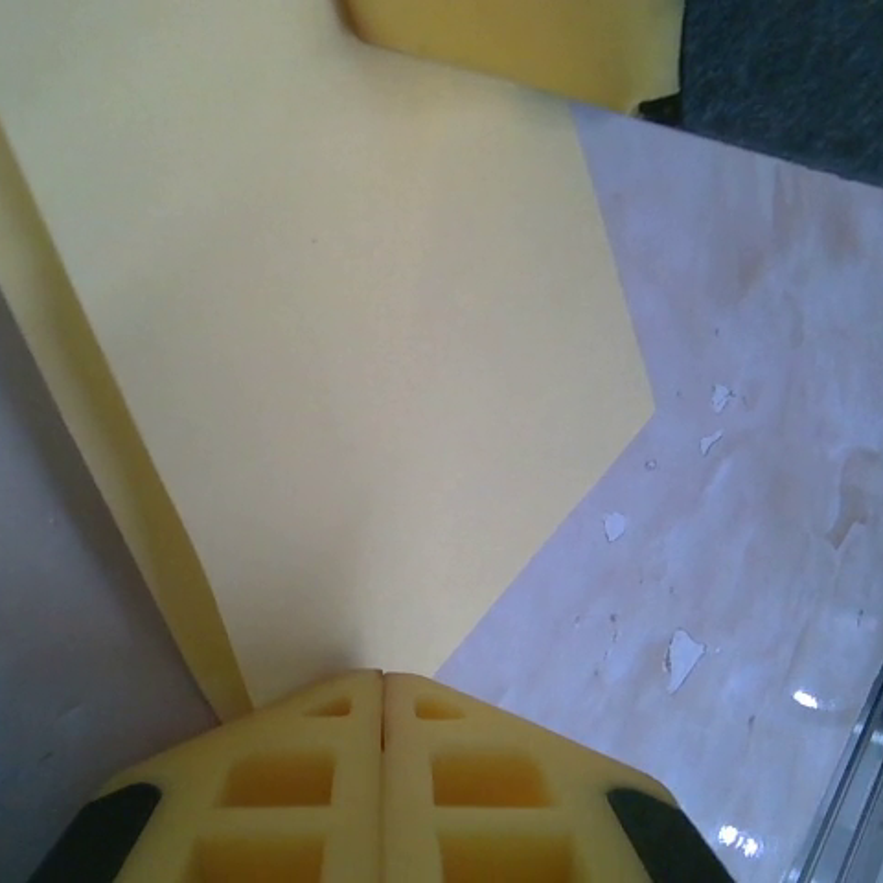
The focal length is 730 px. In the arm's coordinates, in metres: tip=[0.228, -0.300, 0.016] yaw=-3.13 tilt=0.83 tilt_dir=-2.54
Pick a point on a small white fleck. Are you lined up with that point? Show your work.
Small white fleck: pixel (615, 523)
Going straight down, the gripper lands at: (364, 704)
Offset right in the image ≈ 0.059 m
Offset up in the image ≈ 0.018 m
Image right, in the arm's axes = (cos(yaw), sin(yaw)) = (cos(-3.13), sin(-3.13)) = (-1.000, -0.012)
Image up, in the arm's axes = (-sin(yaw), cos(yaw)) = (0.012, -1.000)
Move = offset right × image right + offset up × image up = 0.059 × (-1.000, -0.012) + 0.018 × (0.012, -1.000) = (-0.059, -0.019) m
New position = tip + move = (0.228, -0.300) + (-0.059, -0.019) = (0.169, -0.319) m
Length of the move = √((-0.059)² + (-0.019)²) = 0.062 m
Lined up (within 0.02 m)? 0.062 ≥ 0.02, so no
